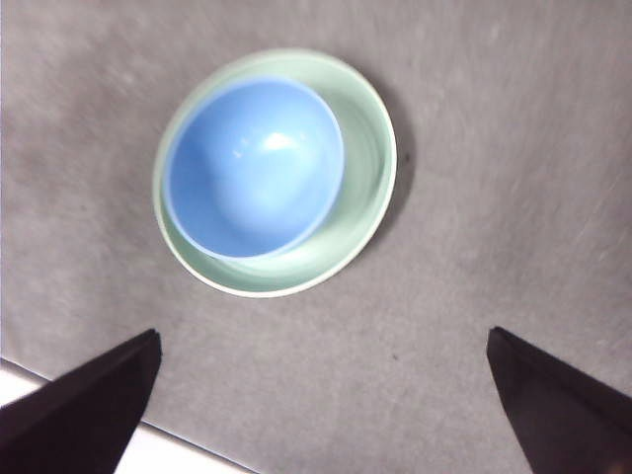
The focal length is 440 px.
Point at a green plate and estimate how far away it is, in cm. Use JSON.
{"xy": [286, 274], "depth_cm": 34.4}
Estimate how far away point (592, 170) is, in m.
0.30
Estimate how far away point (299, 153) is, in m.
0.37
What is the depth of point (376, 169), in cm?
34.3
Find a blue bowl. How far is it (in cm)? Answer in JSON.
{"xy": [255, 163], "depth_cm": 37.4}
